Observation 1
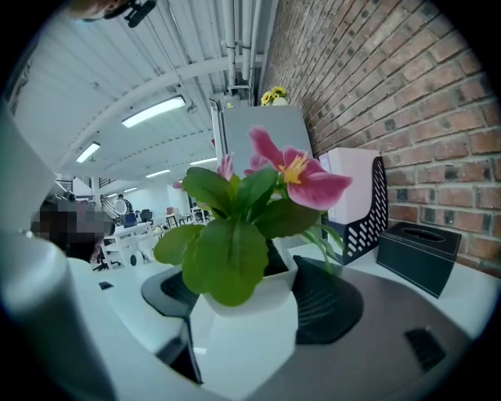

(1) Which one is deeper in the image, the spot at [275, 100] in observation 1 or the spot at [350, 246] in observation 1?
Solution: My answer is the spot at [275, 100] in observation 1.
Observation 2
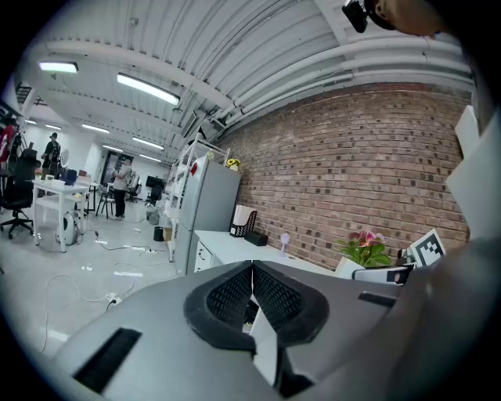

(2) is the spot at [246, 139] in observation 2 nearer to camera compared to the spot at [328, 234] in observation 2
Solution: No
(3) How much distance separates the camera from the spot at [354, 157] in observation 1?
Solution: Around 10.3 in.
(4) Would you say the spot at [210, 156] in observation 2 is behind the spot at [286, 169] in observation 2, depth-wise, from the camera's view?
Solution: Yes
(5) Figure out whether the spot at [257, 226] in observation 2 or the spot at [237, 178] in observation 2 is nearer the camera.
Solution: Pretty sure it's the spot at [257, 226] in observation 2.
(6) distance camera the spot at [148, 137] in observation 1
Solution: I'd say 94.1 in.
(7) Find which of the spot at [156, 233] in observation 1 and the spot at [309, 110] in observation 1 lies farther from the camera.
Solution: The spot at [156, 233] in observation 1 is more distant.
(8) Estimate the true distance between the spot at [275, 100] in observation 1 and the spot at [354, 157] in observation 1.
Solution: I get 26.0 in.
